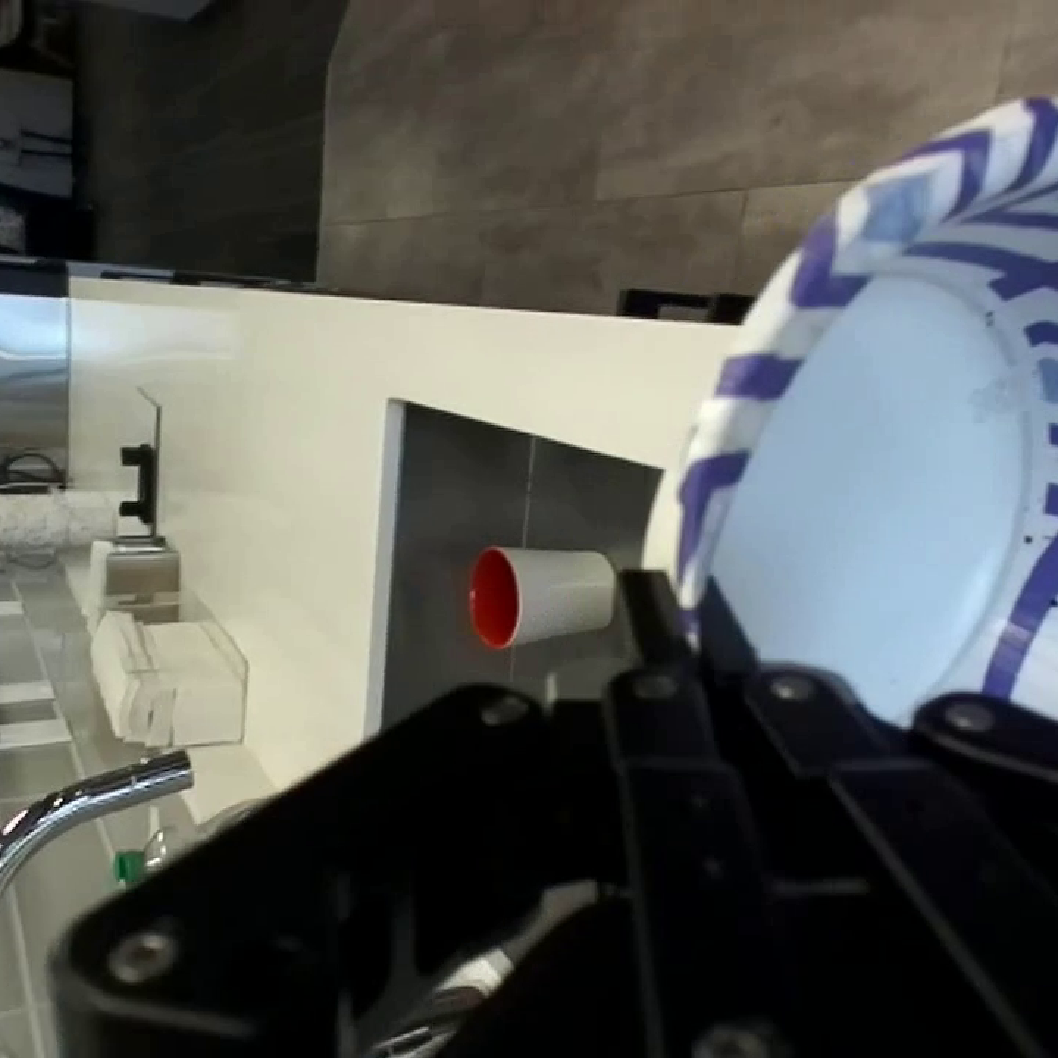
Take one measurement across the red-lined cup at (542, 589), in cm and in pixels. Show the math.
Actual span ≈ 8.1 cm
Endpoints: (542, 550), (542, 641)
Span in the image = 641 - 550 = 91 px
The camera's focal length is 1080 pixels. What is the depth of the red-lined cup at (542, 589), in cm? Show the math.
Depth = focal length × actual span / span in the image = 1080 × 8.1 / 91 = 96.1 cm
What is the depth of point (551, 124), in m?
2.270
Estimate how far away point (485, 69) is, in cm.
250.6
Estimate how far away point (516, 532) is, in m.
1.119
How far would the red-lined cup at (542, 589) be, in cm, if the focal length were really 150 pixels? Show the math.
Depth = focal length × actual span / span in the image = 150 × 8.1 / 91 = 13.4 cm
